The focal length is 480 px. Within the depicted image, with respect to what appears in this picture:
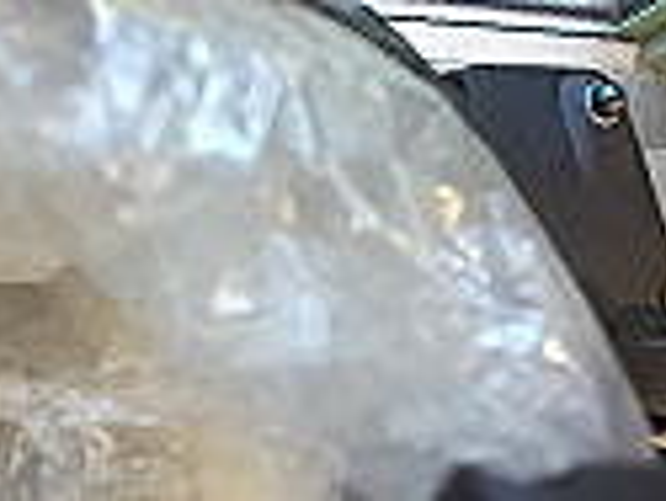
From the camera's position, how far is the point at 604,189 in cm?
59.0

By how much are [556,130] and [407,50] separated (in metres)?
0.486

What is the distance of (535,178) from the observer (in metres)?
0.566

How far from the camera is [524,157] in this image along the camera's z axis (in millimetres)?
566

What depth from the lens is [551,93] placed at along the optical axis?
0.584m

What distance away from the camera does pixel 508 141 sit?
1.852 ft

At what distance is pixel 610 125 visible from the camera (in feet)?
1.965

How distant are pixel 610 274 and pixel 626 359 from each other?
1.271 ft

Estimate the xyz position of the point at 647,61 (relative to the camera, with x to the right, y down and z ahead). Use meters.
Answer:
(0.632, -0.382, 1.005)

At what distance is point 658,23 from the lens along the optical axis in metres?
0.970

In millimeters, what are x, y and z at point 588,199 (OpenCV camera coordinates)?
(299, -59, 581)

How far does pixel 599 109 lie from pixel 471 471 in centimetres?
59.0

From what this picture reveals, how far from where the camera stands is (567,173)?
57.9 centimetres

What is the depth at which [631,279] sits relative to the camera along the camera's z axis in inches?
22.77

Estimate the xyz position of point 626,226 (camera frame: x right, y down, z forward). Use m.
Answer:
(0.347, -0.029, 0.592)
